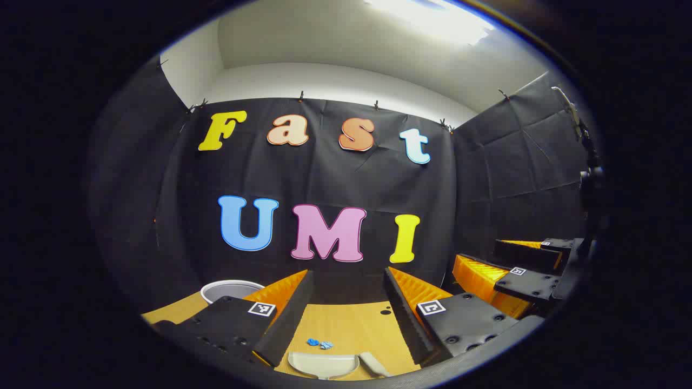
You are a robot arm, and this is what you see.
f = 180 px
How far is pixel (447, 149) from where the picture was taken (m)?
Depth: 0.768 meters.

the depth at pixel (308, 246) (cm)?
I'd estimate 62.4 centimeters.

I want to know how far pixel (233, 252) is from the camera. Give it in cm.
That's 57.0 centimeters.

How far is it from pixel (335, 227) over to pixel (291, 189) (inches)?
It comes to 9.3 inches.

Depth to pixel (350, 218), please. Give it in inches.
That's 25.7 inches.

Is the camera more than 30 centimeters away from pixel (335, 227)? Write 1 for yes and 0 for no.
1

